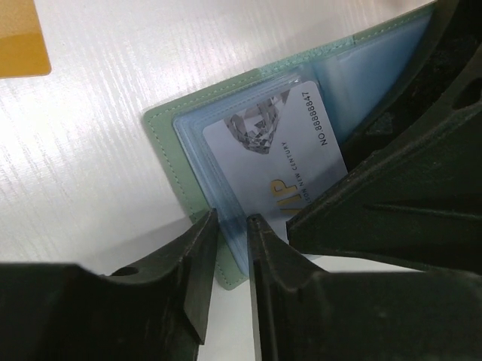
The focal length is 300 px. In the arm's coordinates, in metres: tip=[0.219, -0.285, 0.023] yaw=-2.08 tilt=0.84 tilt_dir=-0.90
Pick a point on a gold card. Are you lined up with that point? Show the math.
Gold card: pixel (24, 58)
Where the gripper would land if lowered straight down: (228, 220)
Offset right in the picture ≈ -0.083 m
Offset up in the picture ≈ 0.074 m
Picture right, in the arm's axes = (cos(yaw), sin(yaw)) = (cos(-2.08), sin(-2.08)) = (-0.487, -0.873)
Picture up, in the arm's axes = (-sin(yaw), cos(yaw)) = (0.873, -0.487)
Move = offset right · picture right + offset up · picture up = -0.083 · (-0.487, -0.873) + 0.074 · (0.873, -0.487) = (0.105, 0.036) m
Target = tip + move = (0.219, -0.285) + (0.105, 0.036) = (0.324, -0.249) m
Distance to move = √(0.105² + 0.036²) = 0.111 m
Lined up (within 0.02 m)? 0.111 ≥ 0.02, so no
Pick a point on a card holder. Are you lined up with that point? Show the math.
Card holder: pixel (352, 71)
Where the gripper would land if lowered straight down: (228, 220)
Offset right in the picture ≈ 0.064 m
Offset up in the picture ≈ 0.077 m
Picture right, in the arm's axes = (cos(yaw), sin(yaw)) = (cos(-2.08), sin(-2.08)) = (-0.487, -0.873)
Picture up, in the arm's axes = (-sin(yaw), cos(yaw)) = (0.873, -0.487)
Move = offset right · picture right + offset up · picture up = 0.064 · (-0.487, -0.873) + 0.077 · (0.873, -0.487) = (0.036, -0.093) m
Target = tip + move = (0.219, -0.285) + (0.036, -0.093) = (0.255, -0.378) m
Distance to move = √(0.036² + (-0.093)²) = 0.100 m
Lined up (within 0.02 m)? 0.100 ≥ 0.02, so no
